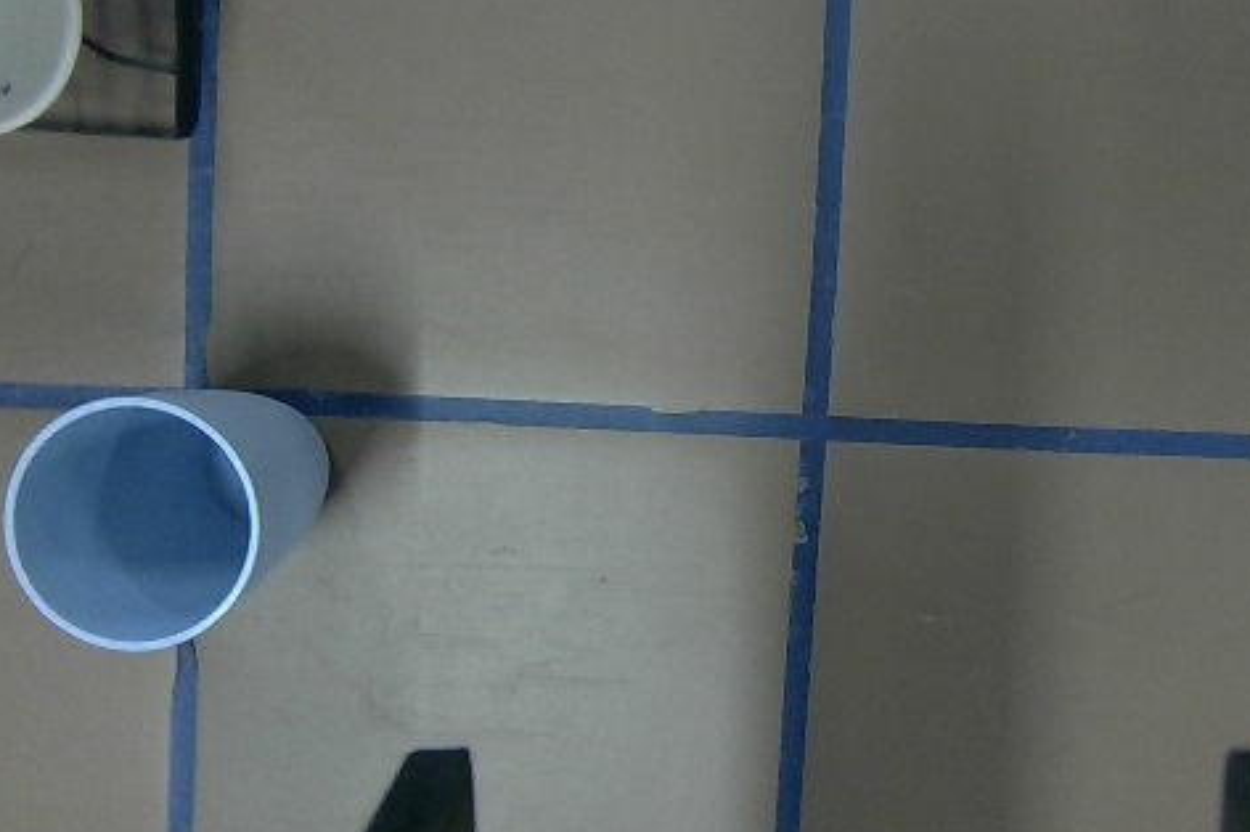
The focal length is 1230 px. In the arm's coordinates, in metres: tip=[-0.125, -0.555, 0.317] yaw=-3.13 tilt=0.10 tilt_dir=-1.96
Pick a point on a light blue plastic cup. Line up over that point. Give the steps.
Light blue plastic cup: at (157, 504)
Spot straight below the gripper: (750, 469)
Gap right in the picture ≈ -0.220 m
Gap up in the picture ≈ -0.006 m
Picture right, in the arm's axes = (cos(yaw), sin(yaw)) = (cos(-3.13), sin(-3.13)) = (-1.000, -0.012)
Picture up, in the arm's axes = (-sin(yaw), cos(yaw)) = (0.012, -1.000)
Move = gap right · picture right + gap up · picture up = -0.220 · (-1.000, -0.012) + (-0.006) · (0.012, -1.000) = (0.220, 0.009) m
Target = tip + move = (-0.125, -0.555) + (0.220, 0.009) = (0.095, -0.546) m
Length of the move = √(0.220² + 0.009²) = 0.220 m
Lined up to begin with (within 0.02 m)? 0.220 ≥ 0.02, so no
